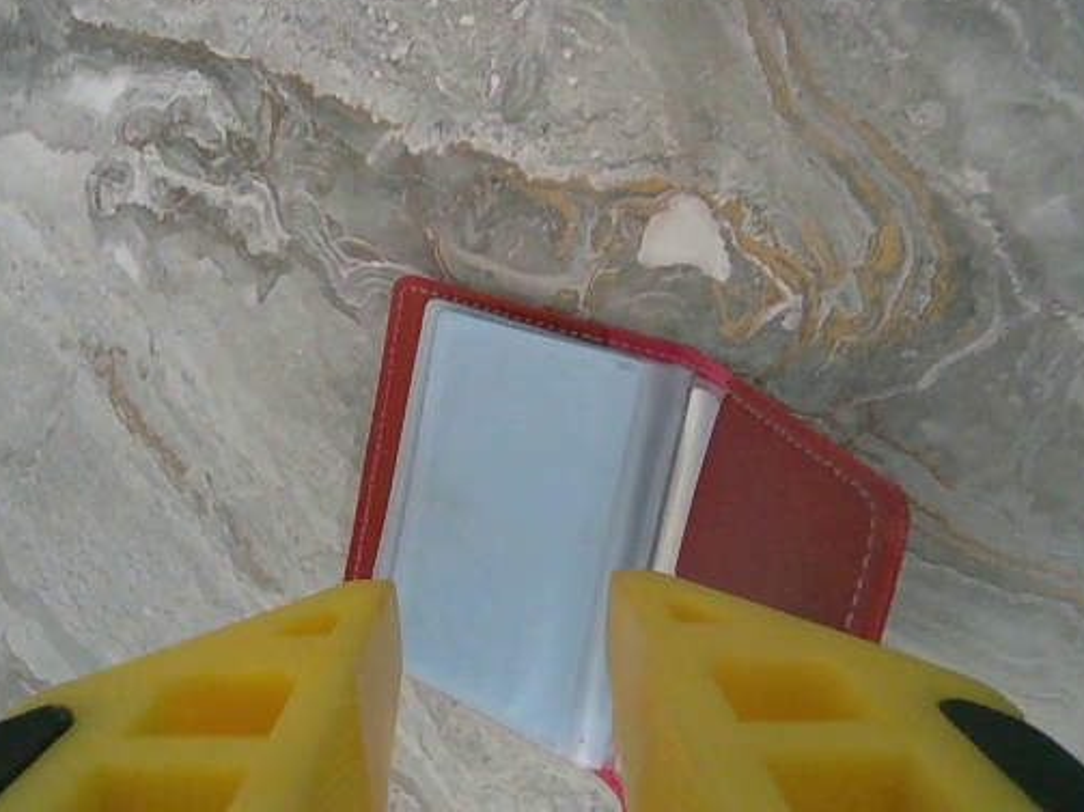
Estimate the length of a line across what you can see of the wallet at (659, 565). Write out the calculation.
Actual size ≈ 13.5 cm
Edges: (359, 486), (883, 624)
Size in the image = √((883 − 359)² + (624 − 486)²) = 542 px
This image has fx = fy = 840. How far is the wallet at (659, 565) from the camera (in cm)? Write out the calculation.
Depth = focal length × actual size ÷ size in the image = 840 × 13.5 ÷ 542 = 20.9 cm
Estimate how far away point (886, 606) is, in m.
0.163
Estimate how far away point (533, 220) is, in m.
0.208
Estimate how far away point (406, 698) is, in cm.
23.1
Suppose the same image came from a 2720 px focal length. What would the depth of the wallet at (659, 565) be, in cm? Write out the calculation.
Depth = focal length × actual size ÷ size in the image = 2720 × 13.5 ÷ 542 = 67.7 cm
